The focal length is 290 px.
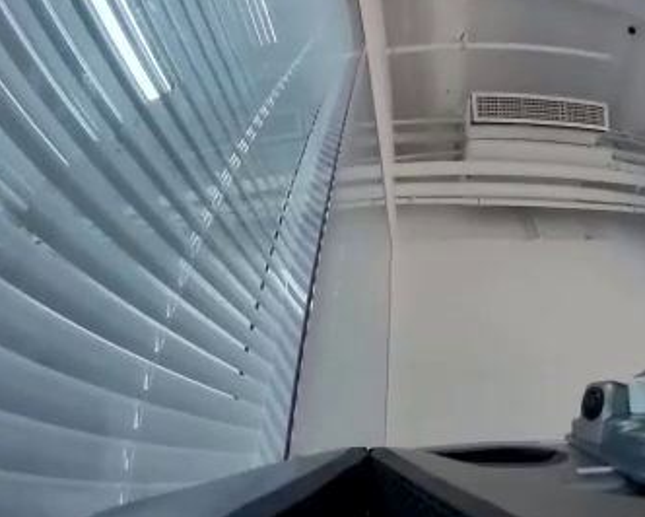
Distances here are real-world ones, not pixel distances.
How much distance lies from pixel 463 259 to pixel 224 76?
1997mm

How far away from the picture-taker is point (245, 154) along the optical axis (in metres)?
0.28

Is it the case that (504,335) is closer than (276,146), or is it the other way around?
(276,146)

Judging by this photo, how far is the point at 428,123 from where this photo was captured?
1.98m

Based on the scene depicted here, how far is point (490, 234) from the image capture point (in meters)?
2.00

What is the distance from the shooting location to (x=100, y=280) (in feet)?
0.43

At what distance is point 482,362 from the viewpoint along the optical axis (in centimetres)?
147.4

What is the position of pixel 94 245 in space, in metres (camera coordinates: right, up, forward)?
(-0.113, 0.009, 0.129)

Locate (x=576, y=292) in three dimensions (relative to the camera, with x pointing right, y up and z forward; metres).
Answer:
(1.724, -0.193, 1.567)

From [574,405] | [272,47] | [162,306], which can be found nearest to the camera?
[162,306]

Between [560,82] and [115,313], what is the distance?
9.036 ft

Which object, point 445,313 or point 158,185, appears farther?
point 445,313

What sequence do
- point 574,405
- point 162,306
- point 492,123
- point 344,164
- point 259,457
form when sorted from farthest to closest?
point 492,123 → point 574,405 → point 344,164 → point 259,457 → point 162,306

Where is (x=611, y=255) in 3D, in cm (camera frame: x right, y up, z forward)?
(220.5, 8.7, 165.0)

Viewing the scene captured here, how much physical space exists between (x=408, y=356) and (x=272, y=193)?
152.6 cm

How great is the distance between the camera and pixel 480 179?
1.78 meters

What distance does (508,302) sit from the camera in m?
1.66

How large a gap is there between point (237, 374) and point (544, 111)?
6.789ft

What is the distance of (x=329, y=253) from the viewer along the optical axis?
53.7 centimetres

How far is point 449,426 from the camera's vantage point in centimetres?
131.3

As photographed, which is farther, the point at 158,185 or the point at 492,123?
the point at 492,123

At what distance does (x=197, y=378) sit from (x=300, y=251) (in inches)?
8.90

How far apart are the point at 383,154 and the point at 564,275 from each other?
153.5 centimetres
